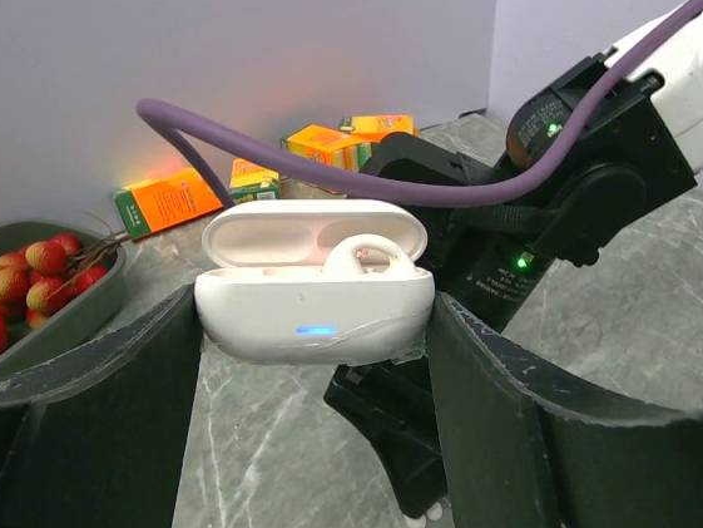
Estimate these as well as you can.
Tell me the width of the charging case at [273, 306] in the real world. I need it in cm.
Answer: About 4.6 centimeters.
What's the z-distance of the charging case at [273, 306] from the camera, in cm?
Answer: About 12.9 centimeters.
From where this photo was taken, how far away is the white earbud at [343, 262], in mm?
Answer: About 133 millimeters.
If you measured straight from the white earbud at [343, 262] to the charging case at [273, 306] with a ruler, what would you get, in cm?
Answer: About 2.2 centimeters.
